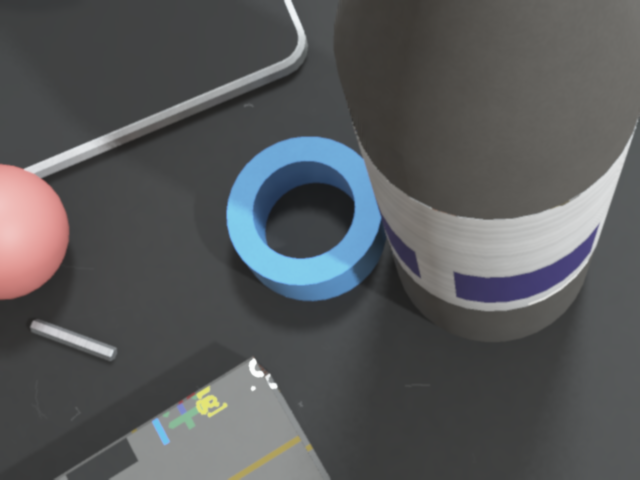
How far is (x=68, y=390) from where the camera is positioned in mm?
326

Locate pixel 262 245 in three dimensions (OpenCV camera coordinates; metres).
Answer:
(-0.018, 0.002, 0.311)

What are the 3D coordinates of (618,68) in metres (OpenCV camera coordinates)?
(0.050, -0.029, 0.170)

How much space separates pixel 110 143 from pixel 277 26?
0.227 feet

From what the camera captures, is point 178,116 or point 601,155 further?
point 178,116

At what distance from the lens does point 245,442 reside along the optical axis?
0.291 metres

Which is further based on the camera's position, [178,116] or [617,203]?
[178,116]

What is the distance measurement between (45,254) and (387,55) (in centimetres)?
17.6

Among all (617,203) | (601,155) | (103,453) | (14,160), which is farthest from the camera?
(14,160)

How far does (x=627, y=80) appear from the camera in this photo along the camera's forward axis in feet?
0.570

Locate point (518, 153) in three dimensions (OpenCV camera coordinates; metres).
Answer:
(0.034, -0.015, 0.175)

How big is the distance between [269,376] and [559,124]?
6.59 inches

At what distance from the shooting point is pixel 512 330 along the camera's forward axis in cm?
29.6

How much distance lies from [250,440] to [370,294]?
0.061 meters

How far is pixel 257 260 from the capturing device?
1.015 feet

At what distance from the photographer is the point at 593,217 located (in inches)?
8.90

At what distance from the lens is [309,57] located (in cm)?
34.9

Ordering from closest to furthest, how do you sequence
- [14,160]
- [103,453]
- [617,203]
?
[103,453] → [617,203] → [14,160]

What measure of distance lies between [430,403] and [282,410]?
0.153 ft

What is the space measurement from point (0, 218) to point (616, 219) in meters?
0.187

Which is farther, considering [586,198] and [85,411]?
[85,411]

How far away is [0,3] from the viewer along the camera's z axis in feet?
1.202

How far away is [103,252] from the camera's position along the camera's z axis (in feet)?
1.112
